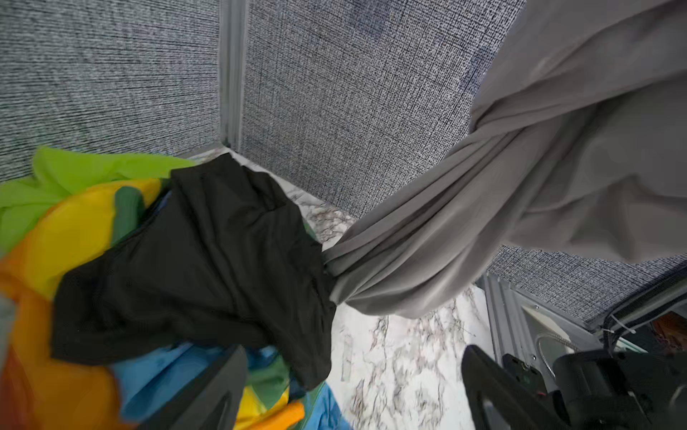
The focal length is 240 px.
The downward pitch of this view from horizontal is 36 deg.
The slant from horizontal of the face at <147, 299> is 36 deg.
